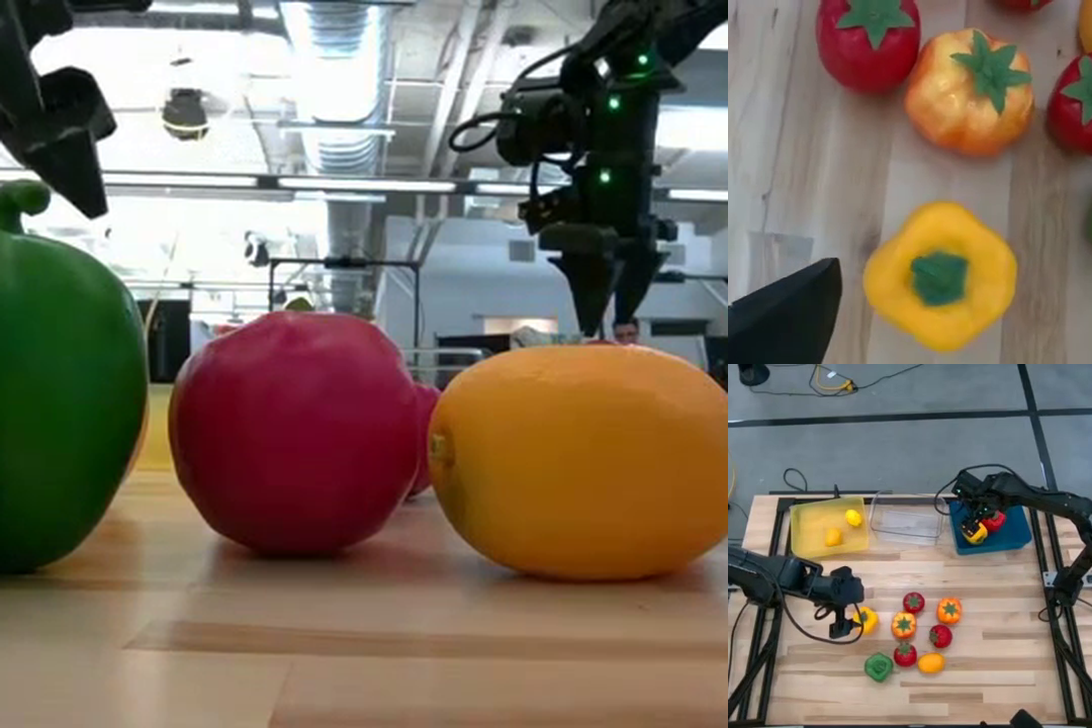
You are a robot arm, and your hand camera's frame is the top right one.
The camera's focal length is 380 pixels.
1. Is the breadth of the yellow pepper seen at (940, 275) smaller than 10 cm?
yes
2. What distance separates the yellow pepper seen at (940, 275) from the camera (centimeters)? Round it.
approx. 18 cm
